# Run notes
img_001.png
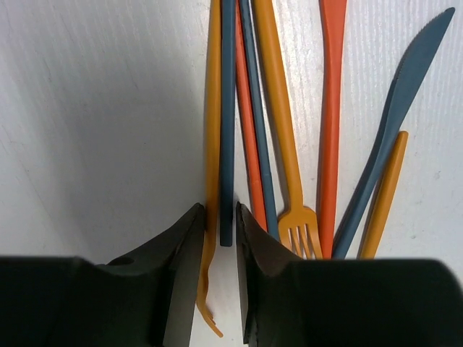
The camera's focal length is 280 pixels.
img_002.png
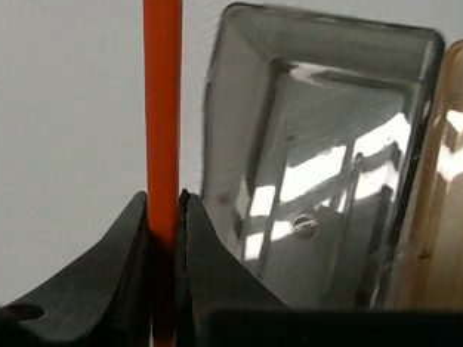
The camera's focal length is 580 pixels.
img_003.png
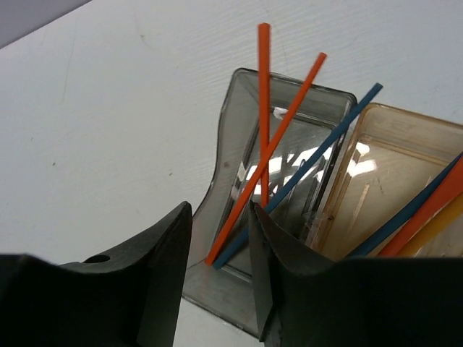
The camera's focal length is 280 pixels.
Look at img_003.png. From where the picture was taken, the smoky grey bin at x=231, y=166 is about 25.2 cm away.
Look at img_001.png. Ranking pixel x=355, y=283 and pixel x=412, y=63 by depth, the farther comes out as pixel x=412, y=63.
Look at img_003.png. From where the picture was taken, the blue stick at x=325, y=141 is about 17.4 cm away.
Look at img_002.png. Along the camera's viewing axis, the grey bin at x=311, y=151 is 27.1 cm out.
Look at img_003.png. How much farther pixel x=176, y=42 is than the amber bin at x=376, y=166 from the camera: 5.9 cm.
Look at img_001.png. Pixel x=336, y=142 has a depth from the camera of 14.2 cm.
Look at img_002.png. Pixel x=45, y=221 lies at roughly 30.7 cm from the camera.
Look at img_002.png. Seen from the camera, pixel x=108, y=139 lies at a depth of 30.0 cm.
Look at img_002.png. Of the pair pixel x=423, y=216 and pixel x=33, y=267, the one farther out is pixel x=33, y=267.
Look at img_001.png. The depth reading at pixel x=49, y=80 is 11.9 cm.
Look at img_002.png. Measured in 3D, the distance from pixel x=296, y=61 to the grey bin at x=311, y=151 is 4.3 cm.
